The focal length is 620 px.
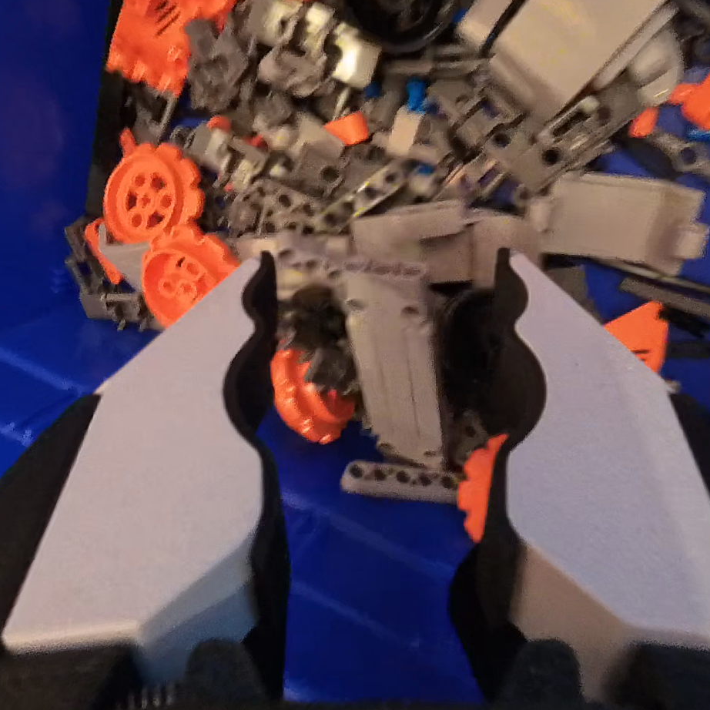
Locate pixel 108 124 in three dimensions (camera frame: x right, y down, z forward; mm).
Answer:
(-86, -82, 220)

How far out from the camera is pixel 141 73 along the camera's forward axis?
0.653 ft

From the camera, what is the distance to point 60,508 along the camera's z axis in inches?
3.04

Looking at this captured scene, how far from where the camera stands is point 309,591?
17.8cm

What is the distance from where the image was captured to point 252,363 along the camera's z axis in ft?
0.33

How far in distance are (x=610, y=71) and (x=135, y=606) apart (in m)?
0.15

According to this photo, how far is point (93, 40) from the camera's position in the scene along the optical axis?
20.2cm

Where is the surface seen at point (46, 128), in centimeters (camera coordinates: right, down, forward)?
(-10.0, -7.5, 20.5)

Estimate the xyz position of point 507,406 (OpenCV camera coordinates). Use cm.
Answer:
(2.6, 0.9, 10.5)

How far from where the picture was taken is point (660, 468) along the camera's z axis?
3.07 inches

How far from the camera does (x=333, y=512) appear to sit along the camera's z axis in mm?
199

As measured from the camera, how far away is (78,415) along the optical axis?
91mm

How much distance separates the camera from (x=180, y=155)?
216mm
